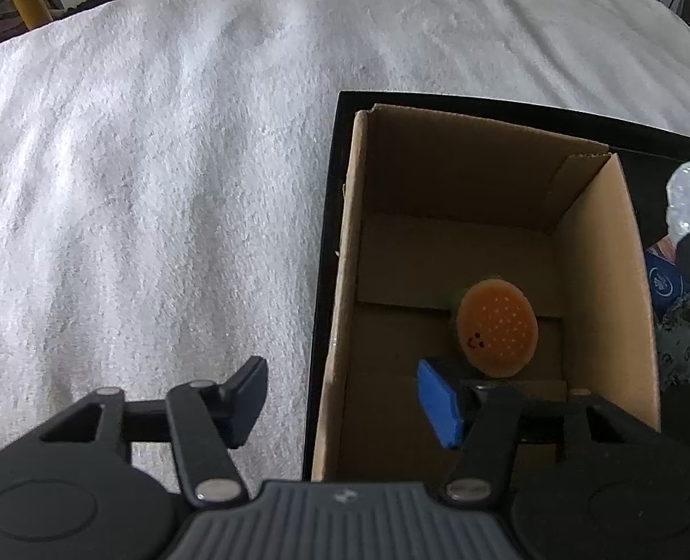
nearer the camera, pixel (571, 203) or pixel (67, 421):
Pixel (67, 421)
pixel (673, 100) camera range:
34.3 cm
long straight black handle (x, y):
Long straight black handle not visible
